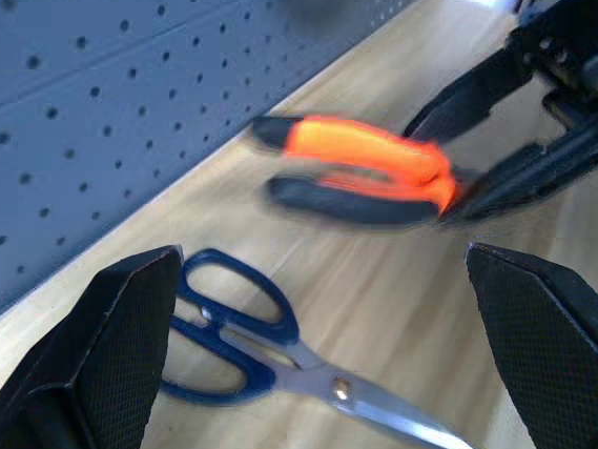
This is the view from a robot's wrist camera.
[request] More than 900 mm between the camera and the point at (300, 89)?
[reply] nope
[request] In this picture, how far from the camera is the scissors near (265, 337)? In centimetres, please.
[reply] Maybe 21.4 cm.
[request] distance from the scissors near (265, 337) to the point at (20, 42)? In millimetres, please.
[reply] My estimate is 174 mm.
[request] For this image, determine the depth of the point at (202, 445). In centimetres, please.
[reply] The point at (202, 445) sits about 18.6 cm away.
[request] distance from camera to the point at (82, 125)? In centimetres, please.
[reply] That's 21.2 cm.
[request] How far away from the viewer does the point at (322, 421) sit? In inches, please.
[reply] The point at (322, 421) sits about 7.8 in away.
